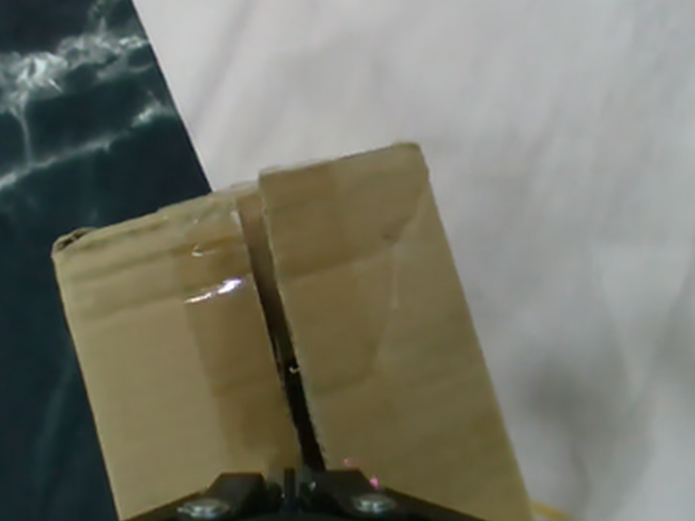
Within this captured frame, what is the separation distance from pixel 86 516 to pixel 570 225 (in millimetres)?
249

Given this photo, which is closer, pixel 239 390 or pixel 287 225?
pixel 287 225

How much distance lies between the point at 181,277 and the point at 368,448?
0.232 ft

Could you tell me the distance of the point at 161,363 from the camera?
24.4cm

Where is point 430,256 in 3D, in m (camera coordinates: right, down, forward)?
(0.023, -0.001, 0.241)

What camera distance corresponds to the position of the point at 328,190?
0.743 ft

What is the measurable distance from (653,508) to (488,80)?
0.198 metres

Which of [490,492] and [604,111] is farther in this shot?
[604,111]

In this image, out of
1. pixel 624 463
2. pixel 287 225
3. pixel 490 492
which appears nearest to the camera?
pixel 287 225

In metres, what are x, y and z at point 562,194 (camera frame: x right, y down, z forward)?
(0.094, -0.029, 0.388)

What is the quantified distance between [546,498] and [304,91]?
0.679 feet

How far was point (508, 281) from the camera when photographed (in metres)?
0.388

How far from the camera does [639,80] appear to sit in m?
0.389

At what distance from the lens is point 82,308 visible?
9.62 inches

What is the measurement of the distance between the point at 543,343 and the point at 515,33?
137mm

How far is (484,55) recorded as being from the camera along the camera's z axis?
389mm

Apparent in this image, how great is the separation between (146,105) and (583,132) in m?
0.194

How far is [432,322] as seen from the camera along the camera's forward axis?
23.8 cm

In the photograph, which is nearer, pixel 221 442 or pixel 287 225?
pixel 287 225

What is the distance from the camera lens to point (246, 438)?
243mm

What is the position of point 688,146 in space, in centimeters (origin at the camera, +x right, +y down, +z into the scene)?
(14.8, -5.0, 38.8)

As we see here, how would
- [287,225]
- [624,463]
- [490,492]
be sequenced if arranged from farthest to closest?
1. [624,463]
2. [490,492]
3. [287,225]

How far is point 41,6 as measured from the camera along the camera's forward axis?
1.277 ft
